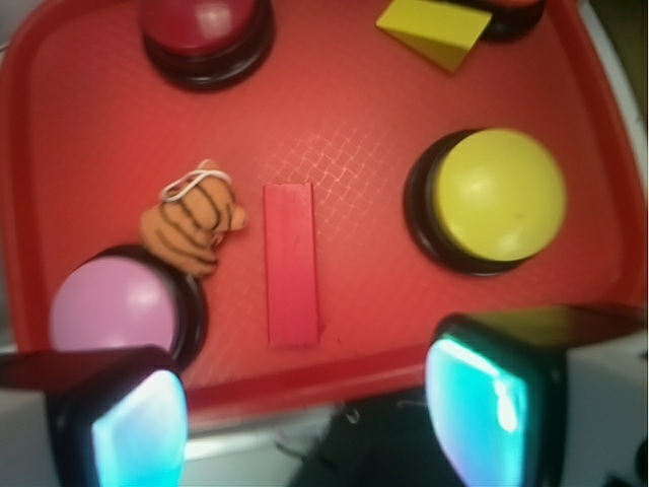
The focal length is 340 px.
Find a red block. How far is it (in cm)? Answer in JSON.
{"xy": [290, 263], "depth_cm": 19.7}
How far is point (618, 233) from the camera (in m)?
0.21
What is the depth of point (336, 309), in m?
0.21
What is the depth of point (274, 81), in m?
0.22
